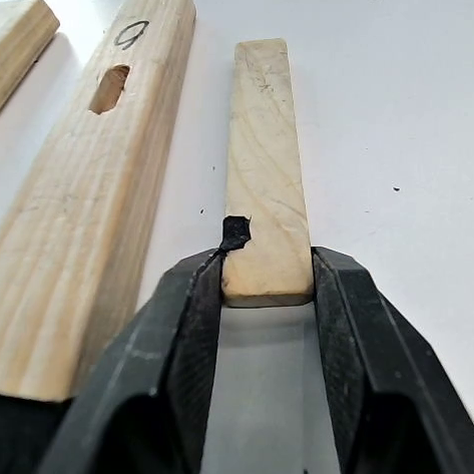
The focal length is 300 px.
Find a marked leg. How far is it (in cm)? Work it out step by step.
Position in the image: (86, 206)
Opposite edges: (30, 170), (150, 235)
Span in pixels = sqrt((150 - 30)**2 + (235 - 170)**2) = 136 px
True span ~ 4.8 cm
Distance from the camera = focal length * true span / span in pixels = 300 * 4.8 / 136 = 10.6 cm
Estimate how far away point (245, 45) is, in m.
0.156
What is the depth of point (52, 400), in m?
0.069
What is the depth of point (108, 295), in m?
0.087
